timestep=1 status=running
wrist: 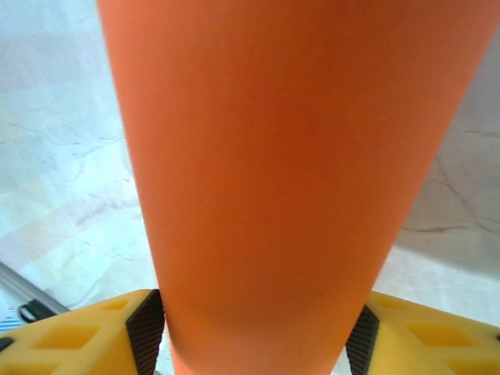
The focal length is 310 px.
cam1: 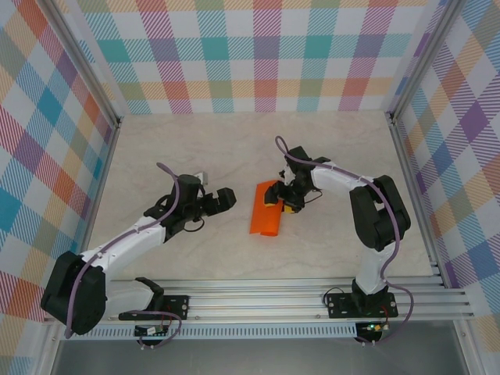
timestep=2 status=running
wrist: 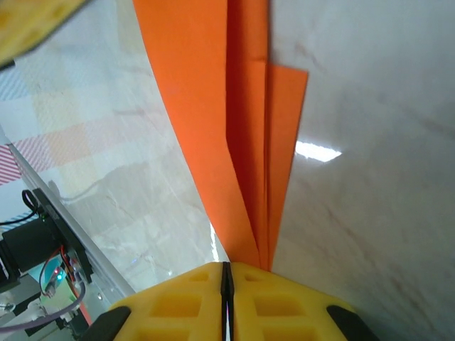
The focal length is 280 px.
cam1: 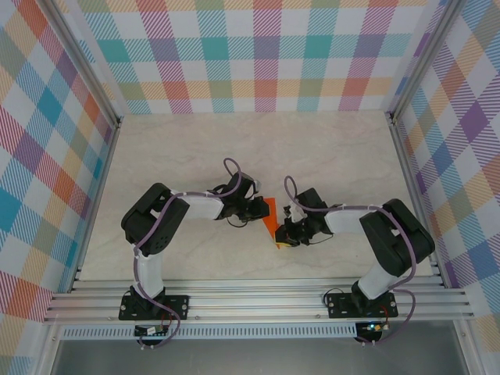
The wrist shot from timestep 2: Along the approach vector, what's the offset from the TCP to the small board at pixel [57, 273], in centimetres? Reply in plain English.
About 24.4 cm along the axis.
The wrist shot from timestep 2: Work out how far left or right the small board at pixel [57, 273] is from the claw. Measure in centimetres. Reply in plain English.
For the small board at pixel [57, 273]: 25.9 cm left.
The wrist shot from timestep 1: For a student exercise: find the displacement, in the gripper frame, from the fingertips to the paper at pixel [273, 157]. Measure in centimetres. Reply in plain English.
Approximately 0.3 cm right, 5.6 cm up and 2.3 cm back.
